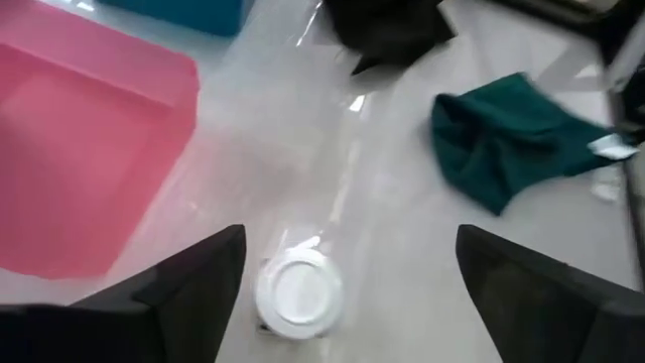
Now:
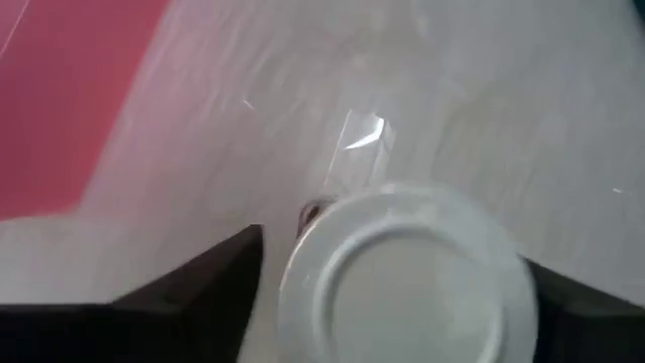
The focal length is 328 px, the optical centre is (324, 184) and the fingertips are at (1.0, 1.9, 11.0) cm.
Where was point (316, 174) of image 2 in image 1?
[266, 253]
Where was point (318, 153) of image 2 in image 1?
[266, 247]
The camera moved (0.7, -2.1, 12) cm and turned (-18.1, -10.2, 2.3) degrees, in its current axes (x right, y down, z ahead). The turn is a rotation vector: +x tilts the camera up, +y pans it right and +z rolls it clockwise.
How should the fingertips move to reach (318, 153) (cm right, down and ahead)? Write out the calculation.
Match in image 1: (266, 247)
Lens distortion: small, but the point shifts too little to triangulate reliably
Estimated depth ≈ 17.1 cm
Right of the camera = (x − centre x) × depth / focal length = (318 − 324) × 17.1 / 328 = -0.3 cm
Down from the camera = (y − centre y) × depth / focal length = (153 − 184) × 17.1 / 328 = -1.6 cm
From the fingertips = (right, down, depth) − fingertips = (-0.3, -1.6, 17.1) − (1.0, 1.9, 11.0) = (-1.3, -3.5, 6.1) cm
Between the fingers? no
